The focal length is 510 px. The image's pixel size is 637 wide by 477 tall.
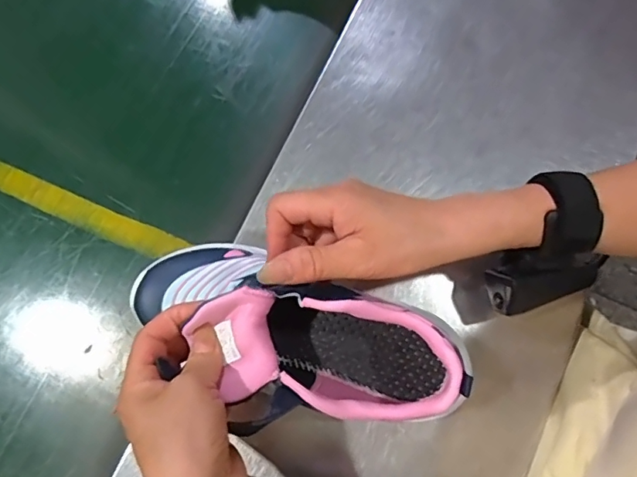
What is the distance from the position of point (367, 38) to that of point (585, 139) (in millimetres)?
204

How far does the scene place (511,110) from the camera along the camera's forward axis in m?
0.434

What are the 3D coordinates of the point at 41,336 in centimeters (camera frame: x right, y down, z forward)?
(-22.1, 7.8, 40.4)

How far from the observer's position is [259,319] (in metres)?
0.314

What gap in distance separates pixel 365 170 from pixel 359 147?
0.066 feet

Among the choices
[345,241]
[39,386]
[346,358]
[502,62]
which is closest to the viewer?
[345,241]

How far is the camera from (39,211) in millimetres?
424

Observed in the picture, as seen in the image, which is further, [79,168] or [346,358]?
[79,168]

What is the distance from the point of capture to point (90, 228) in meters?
0.420

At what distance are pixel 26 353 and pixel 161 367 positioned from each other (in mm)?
174

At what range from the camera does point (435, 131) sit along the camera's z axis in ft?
1.393

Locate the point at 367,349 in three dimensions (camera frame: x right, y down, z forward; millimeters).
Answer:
(35, 79, 361)

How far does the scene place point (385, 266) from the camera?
29.4 cm

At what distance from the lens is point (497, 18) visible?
1.469 ft

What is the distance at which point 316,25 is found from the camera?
0.477 meters

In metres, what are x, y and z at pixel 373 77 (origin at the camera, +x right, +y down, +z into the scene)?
(0.047, -0.137, 0.432)

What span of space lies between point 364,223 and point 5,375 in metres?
0.312

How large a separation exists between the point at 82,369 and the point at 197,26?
315mm

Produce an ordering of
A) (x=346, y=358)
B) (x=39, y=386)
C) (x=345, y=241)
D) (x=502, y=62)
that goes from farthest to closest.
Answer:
(x=502, y=62)
(x=39, y=386)
(x=346, y=358)
(x=345, y=241)

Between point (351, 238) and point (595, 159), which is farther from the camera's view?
point (595, 159)

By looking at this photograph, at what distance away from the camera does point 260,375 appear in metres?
0.302

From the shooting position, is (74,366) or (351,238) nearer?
(351,238)

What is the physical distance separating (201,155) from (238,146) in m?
0.034
